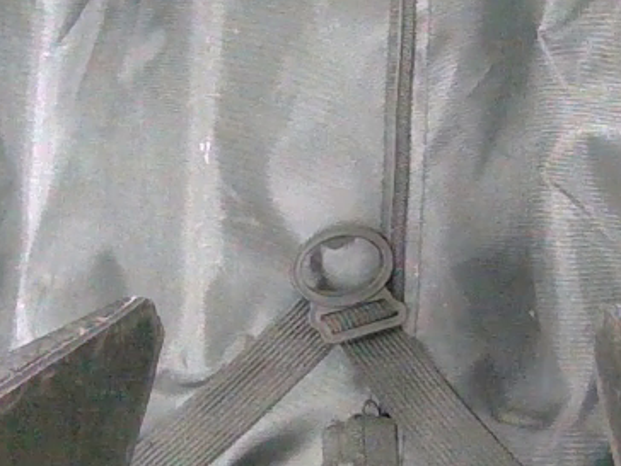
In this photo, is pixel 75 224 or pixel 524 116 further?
pixel 75 224

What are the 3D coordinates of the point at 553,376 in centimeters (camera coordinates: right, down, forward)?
(8.1, 4.7, 23.7)

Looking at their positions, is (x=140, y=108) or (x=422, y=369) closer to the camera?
(x=422, y=369)

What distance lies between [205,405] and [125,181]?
95mm

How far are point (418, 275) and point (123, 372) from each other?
153 mm

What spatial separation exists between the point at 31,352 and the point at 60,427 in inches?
0.48

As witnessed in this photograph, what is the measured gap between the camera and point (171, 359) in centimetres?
29.6

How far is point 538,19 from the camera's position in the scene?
0.767ft

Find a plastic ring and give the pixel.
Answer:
(345, 265)

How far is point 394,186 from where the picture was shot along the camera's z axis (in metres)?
0.275

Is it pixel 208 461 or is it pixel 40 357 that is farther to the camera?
pixel 208 461

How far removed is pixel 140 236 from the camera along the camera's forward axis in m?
0.306

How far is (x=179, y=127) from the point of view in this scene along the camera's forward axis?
29.8 cm

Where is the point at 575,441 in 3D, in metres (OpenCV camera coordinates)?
(0.088, 0.069, 0.235)

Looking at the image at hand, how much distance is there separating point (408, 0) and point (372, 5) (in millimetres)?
14

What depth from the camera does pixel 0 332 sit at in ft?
1.070

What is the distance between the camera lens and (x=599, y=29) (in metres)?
0.226

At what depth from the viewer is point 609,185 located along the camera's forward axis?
225 mm
